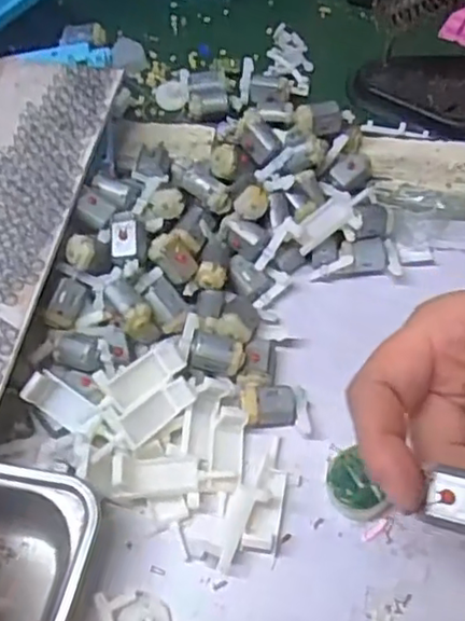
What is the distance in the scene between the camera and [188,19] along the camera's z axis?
0.541 meters

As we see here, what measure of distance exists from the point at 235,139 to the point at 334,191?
69 mm

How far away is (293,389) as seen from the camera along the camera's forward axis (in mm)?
375

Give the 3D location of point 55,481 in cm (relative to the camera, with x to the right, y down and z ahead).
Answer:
(-8.0, 7.8, 32.0)

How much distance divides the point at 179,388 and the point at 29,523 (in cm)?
9.4

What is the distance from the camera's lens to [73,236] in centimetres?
37.8

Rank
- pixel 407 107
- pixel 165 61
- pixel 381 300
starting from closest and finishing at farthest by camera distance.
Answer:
pixel 381 300 → pixel 407 107 → pixel 165 61

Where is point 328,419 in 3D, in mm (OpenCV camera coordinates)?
(52, 59, 365)

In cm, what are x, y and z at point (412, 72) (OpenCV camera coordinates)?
(12.9, -17.0, 47.8)

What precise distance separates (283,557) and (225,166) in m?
0.220

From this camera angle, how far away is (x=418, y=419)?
9.36 inches

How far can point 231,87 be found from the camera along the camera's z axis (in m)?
0.507

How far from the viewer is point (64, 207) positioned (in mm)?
381

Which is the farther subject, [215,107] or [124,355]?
[215,107]

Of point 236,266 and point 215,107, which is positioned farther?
point 215,107

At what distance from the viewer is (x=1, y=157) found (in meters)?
0.392

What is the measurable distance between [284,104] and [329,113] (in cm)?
5.7

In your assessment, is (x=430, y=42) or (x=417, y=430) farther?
(x=430, y=42)

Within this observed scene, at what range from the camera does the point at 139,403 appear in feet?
1.154

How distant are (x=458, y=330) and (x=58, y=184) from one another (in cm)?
24.4

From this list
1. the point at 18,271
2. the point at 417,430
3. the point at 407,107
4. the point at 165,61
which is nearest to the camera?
the point at 417,430

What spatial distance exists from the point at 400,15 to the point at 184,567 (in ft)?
1.157

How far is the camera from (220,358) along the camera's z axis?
1.185ft
